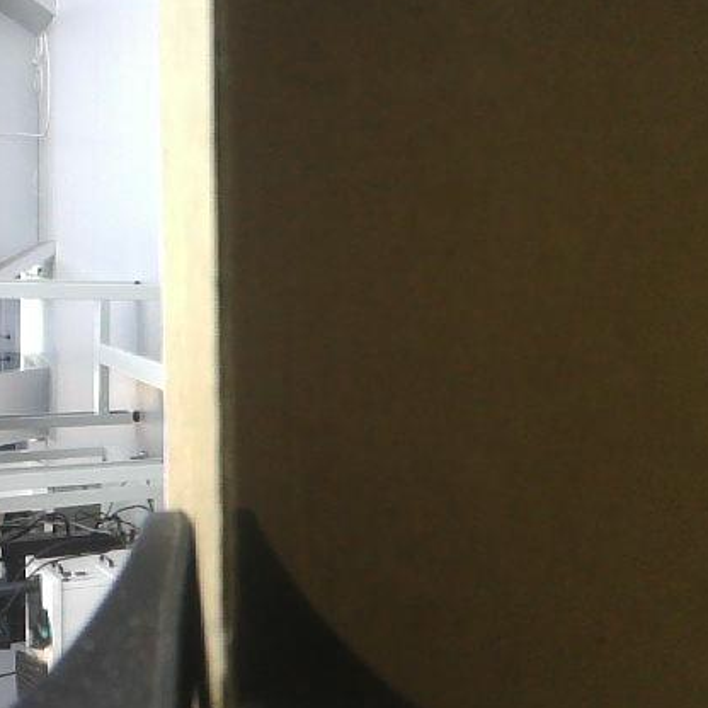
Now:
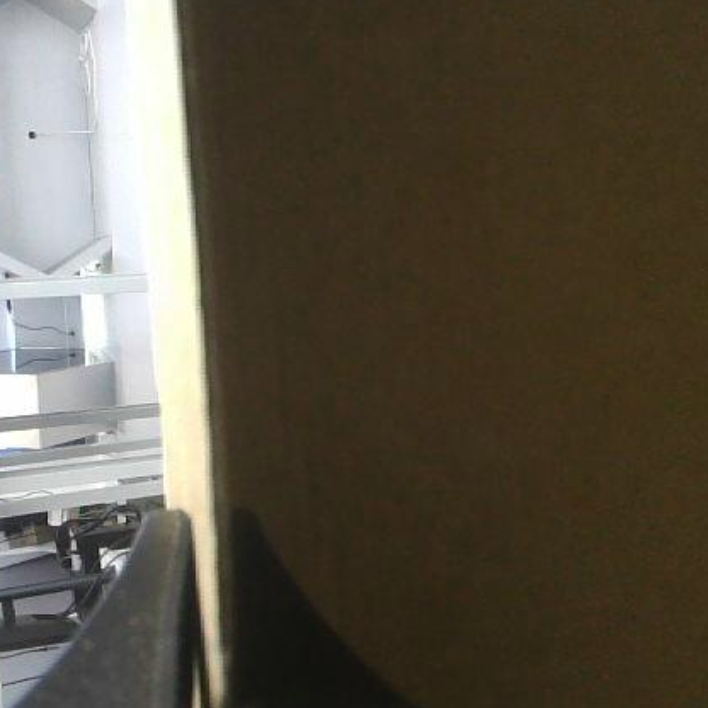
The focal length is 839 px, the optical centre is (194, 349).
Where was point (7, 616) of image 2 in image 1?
out of view
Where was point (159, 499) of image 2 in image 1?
[89, 509]
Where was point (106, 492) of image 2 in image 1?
[34, 500]
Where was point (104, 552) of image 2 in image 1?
[30, 560]
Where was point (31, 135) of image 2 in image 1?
out of view
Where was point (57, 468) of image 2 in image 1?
out of view
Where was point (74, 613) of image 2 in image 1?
out of view
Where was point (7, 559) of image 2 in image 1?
out of view
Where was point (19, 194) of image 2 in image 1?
out of view
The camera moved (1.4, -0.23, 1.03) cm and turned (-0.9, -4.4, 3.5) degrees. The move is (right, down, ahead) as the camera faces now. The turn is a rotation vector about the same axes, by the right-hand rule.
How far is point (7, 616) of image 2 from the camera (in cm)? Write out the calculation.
Same point in image 1: out of view, so can't triangulate
Estimated depth: about 276.5 cm
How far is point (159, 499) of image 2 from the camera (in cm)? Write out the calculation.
Same point in image 1: (89, 509)
Lens distortion: small
Corrected for the turn = (89, 509) rotated by (0.9, 4.4, -3.5) degrees = (164, 499)
Disparity in x = 164 - 159 = 5 px, too small to triangulate
Estimated depth: about 349.8 cm
